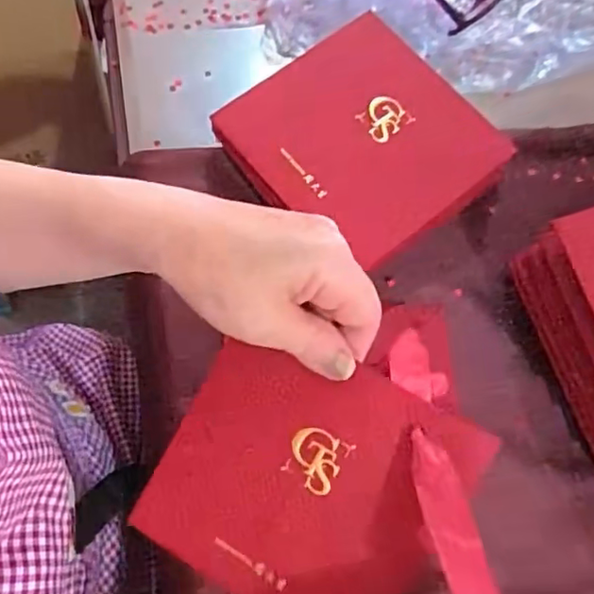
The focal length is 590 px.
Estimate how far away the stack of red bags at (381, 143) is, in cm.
38.0
